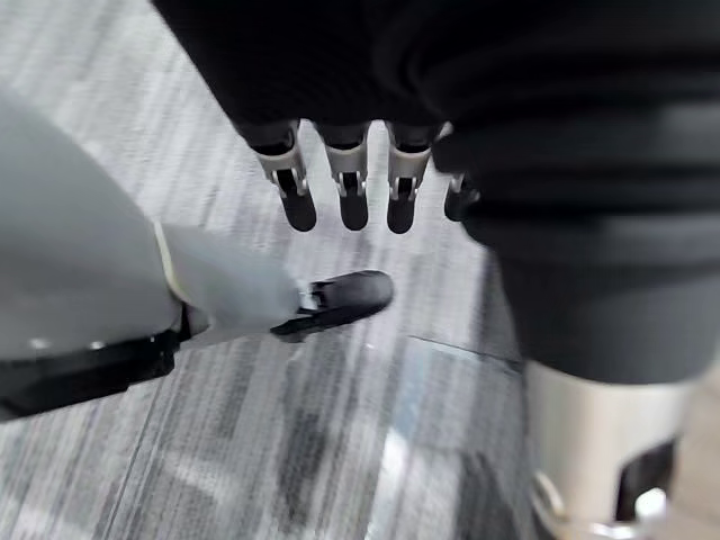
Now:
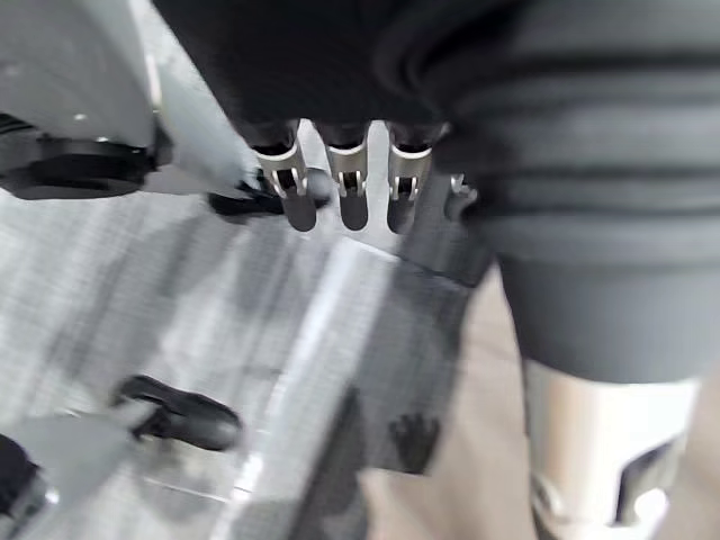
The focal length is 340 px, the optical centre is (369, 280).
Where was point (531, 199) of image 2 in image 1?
on the gripper
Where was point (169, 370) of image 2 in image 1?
[235, 529]
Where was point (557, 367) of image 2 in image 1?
on the gripper
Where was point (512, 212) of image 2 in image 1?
on the gripper
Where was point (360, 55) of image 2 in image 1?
on the gripper
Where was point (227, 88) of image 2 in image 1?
on the gripper
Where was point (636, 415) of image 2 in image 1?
on the gripper
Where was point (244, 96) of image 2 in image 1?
on the gripper
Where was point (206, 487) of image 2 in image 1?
out of view
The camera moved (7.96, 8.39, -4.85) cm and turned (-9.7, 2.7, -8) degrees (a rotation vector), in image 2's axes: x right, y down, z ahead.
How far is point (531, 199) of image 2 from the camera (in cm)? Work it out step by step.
Match in image 1: it moves with the camera, so can't triangulate
Depth ≈ 5.4 cm
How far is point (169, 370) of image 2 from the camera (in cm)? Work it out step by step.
Match in image 1: (235, 529)
Lens distortion: small
Without the rotation = (235, 529) rotated by (9.7, -2.7, 8) degrees = (203, 434)
Disparity in y = 434 − 370 = 64 px
Pixels from centre = 434 − 280 = 154 px
Depth = (focal length × move down − pixels from centre × move ahead) / disparity = (340 × 8.39 − 154 × (-4.85)) / 64 = (2852.6 − (-746.9)) / 64 = 3599.5 / 64 = 56.2 cm
